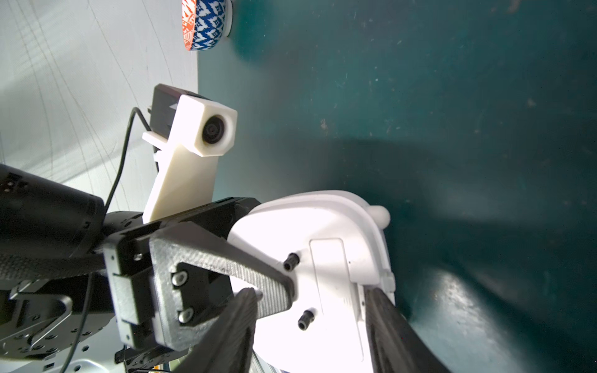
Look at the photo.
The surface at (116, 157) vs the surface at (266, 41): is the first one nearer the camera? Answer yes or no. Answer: no
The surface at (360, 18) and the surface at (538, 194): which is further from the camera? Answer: the surface at (360, 18)
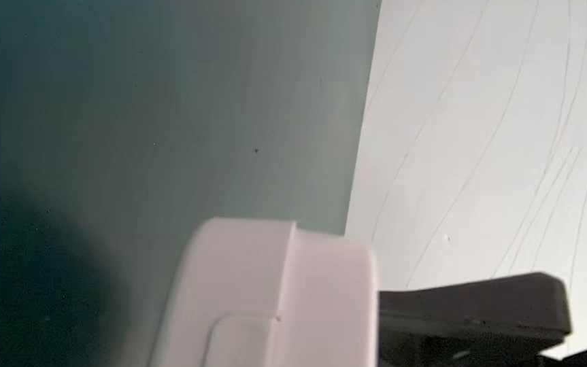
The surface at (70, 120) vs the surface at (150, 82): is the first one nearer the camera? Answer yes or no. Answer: yes
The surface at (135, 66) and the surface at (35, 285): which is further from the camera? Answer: the surface at (135, 66)
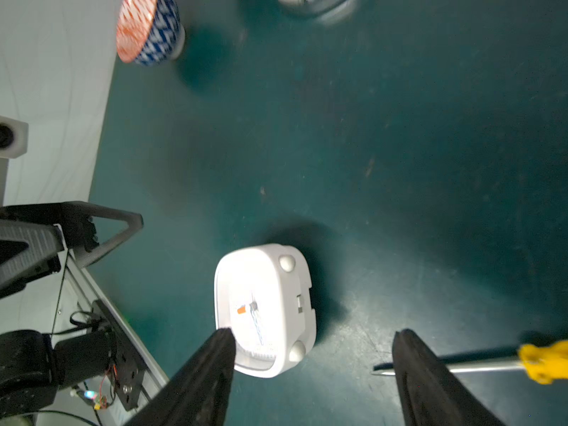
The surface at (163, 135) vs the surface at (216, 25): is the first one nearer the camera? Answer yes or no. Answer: no
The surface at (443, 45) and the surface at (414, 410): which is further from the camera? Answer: the surface at (443, 45)
